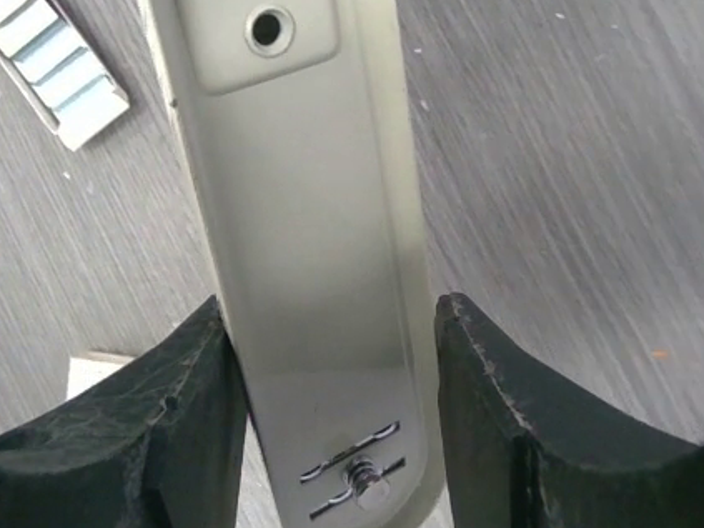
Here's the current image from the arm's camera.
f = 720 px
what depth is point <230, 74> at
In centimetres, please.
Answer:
10.5
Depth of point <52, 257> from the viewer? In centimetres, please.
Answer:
29.9
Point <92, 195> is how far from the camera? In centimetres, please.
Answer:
29.6
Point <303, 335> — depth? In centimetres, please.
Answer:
12.6
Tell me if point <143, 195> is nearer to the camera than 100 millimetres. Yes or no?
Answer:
No
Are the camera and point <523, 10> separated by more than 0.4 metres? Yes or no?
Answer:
No
